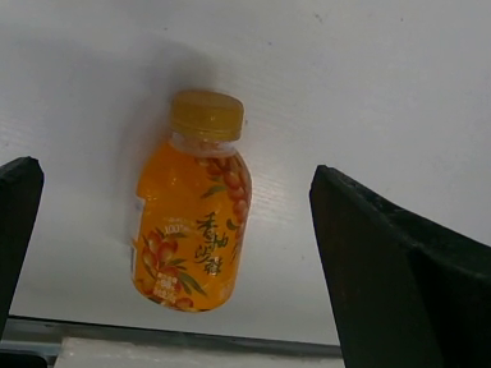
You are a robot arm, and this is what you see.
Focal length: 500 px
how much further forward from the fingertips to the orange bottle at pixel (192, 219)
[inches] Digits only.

1.7

